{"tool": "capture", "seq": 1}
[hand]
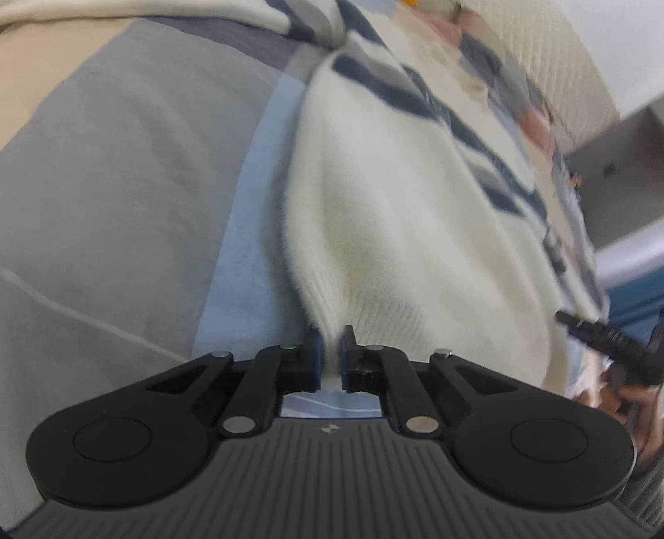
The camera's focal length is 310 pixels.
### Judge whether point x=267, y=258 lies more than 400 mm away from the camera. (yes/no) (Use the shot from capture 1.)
no

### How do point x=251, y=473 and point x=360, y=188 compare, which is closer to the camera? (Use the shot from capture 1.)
point x=251, y=473

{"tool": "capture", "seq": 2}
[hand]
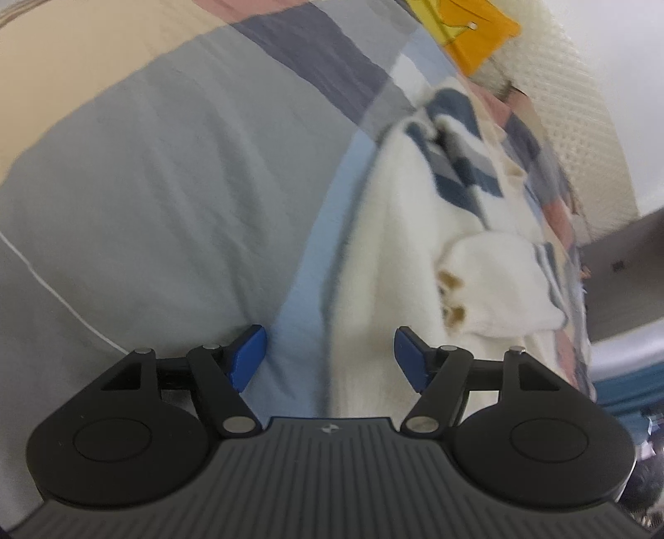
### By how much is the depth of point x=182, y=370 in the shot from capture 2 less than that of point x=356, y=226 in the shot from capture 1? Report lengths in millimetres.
105 mm

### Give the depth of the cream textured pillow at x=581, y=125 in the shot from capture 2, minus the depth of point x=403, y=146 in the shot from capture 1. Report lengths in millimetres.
636 mm

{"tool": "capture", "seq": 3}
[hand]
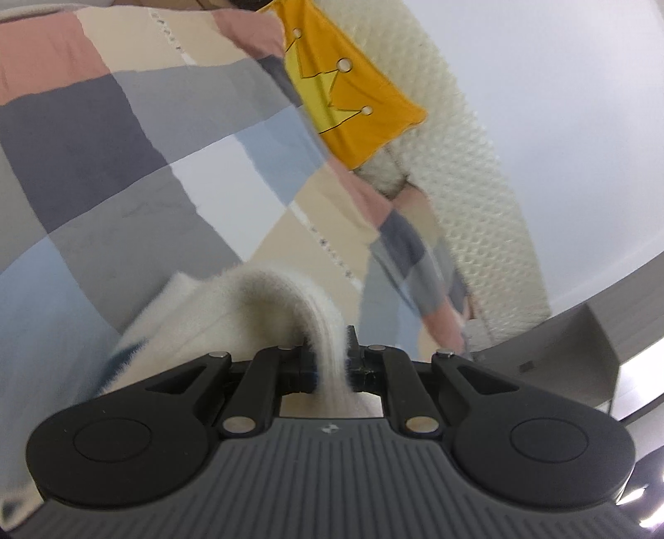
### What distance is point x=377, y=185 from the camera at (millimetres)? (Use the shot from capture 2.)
231 mm

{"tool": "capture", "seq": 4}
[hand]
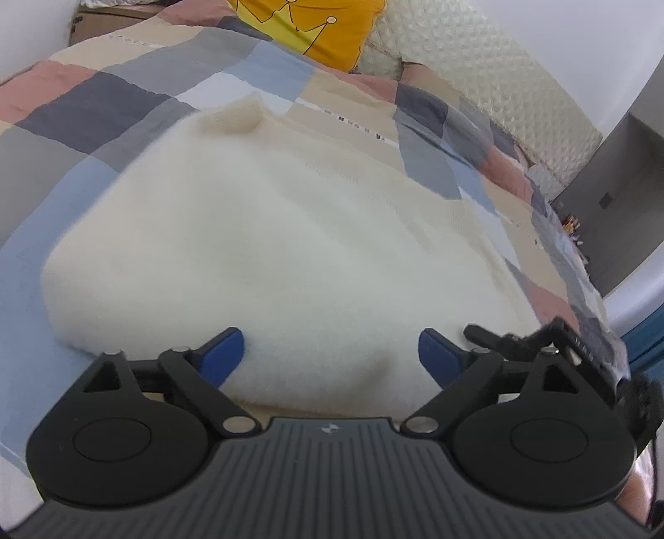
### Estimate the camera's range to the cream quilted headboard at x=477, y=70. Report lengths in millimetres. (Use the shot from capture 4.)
944 mm

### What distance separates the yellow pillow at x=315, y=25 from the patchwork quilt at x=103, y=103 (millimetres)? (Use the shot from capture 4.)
772 mm

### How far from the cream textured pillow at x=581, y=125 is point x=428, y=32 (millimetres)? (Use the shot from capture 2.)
865 mm

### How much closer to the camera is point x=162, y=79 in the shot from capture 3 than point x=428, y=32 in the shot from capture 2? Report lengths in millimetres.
266 mm

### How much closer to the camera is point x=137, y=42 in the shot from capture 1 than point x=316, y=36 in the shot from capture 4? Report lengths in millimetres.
609 mm

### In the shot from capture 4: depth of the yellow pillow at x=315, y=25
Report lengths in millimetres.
782 mm

